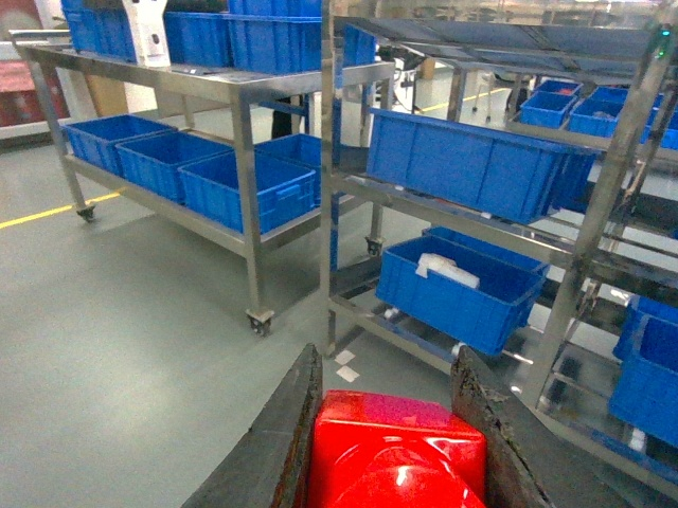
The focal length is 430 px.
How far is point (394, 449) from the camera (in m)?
0.075
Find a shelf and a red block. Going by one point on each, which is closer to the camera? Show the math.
Shelf: at (326, 159), depth ~ 114.9 cm
Red block: at (397, 450), depth ~ 7.4 cm
Comparison: 7.4 < 114.9
Closer to the camera: red block
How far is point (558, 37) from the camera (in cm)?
79.9
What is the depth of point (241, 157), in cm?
124.9
